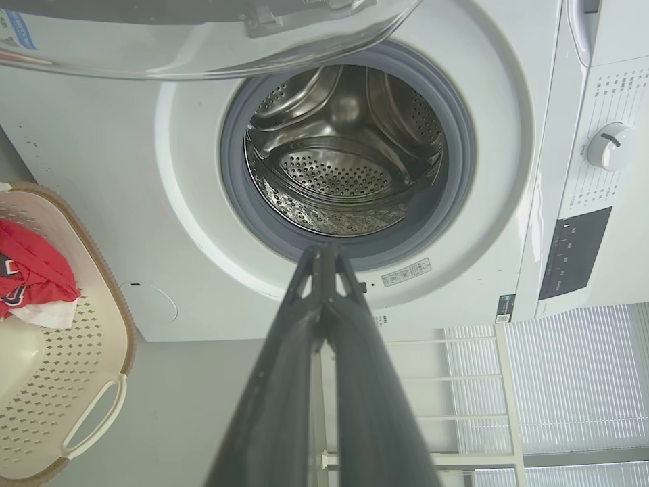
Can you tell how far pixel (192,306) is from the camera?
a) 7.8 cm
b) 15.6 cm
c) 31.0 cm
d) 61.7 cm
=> d
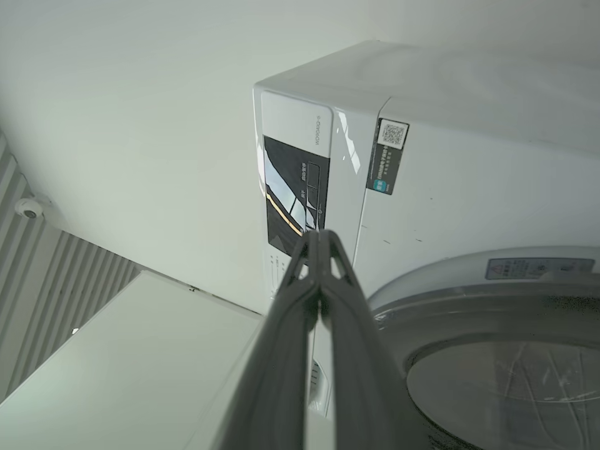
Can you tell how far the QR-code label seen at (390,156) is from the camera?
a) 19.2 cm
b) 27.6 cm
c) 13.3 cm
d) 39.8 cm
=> b
